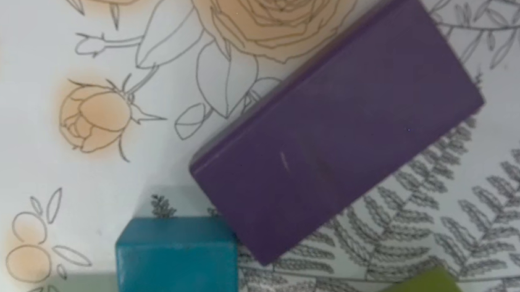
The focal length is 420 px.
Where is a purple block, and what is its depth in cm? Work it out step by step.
Pixel: (382, 92)
Opposite edges: (219, 211), (446, 42)
Apparent size = sqrt((446 - 219)**2 + (211 - 42)**2) = 283 px
True size ~ 6.0 cm
Distance from the camera = focal length * true size / apparent size = 420 * 6.0 / 283 = 8.9 cm
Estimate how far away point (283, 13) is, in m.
0.102
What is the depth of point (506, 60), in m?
0.101
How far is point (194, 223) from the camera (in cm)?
10.7
